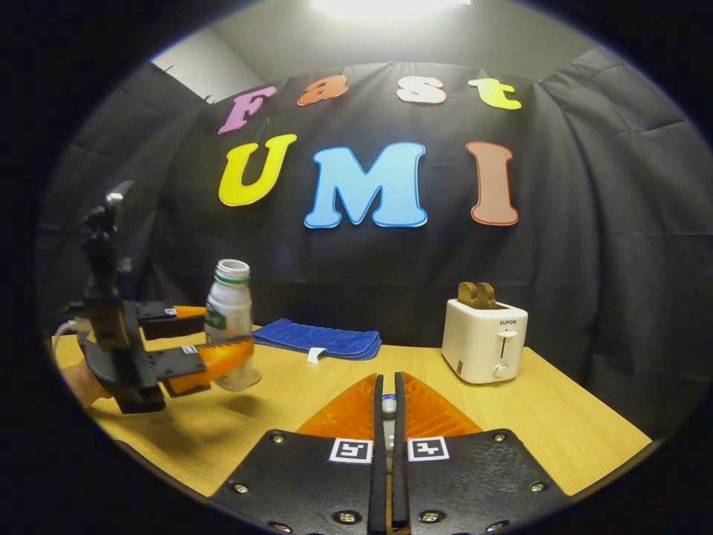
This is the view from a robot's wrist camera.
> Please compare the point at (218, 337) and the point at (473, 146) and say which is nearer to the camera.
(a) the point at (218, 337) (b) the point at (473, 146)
a
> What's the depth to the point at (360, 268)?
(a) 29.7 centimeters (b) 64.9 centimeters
b
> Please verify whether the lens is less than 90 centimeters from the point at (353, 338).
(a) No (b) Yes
b
